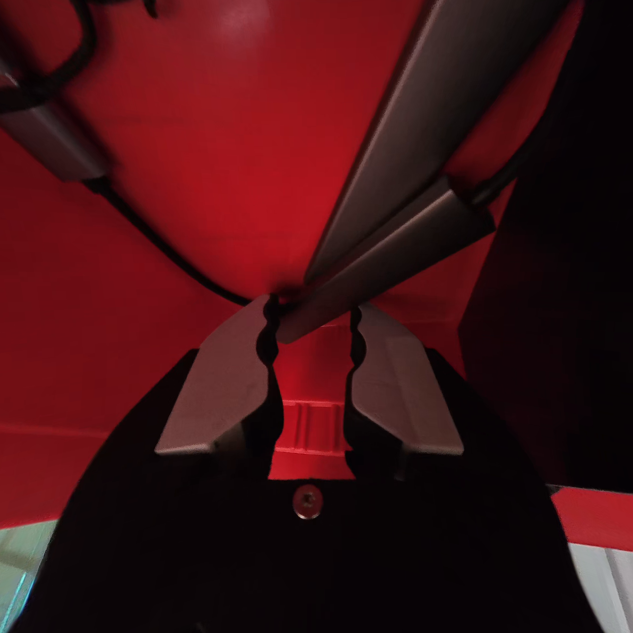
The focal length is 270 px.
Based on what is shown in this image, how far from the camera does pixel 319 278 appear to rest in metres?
0.110

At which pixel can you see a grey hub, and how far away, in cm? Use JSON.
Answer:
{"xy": [383, 263], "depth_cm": 8.9}

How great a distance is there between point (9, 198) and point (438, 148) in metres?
0.113

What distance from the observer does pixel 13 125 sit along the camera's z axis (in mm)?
64

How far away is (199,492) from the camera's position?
51mm

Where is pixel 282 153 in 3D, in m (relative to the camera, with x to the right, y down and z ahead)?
(-0.010, -0.047, 0.076)

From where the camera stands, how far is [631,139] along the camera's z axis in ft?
0.141

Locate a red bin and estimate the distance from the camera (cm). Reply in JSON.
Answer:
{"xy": [239, 154], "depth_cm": 7.7}

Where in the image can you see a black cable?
[161, 241]

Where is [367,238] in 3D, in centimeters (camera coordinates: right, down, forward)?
(1.7, -2.6, 9.0)

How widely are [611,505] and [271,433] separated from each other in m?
0.146

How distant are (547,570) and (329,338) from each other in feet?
0.445

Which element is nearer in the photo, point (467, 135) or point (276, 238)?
point (467, 135)

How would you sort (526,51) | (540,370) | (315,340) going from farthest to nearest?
(315,340), (540,370), (526,51)

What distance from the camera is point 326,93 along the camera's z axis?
0.205ft

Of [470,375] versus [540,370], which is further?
[470,375]

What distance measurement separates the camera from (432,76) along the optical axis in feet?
0.180

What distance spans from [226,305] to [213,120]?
100mm

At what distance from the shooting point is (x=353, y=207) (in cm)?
8.4

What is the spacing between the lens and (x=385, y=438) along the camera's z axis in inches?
2.57
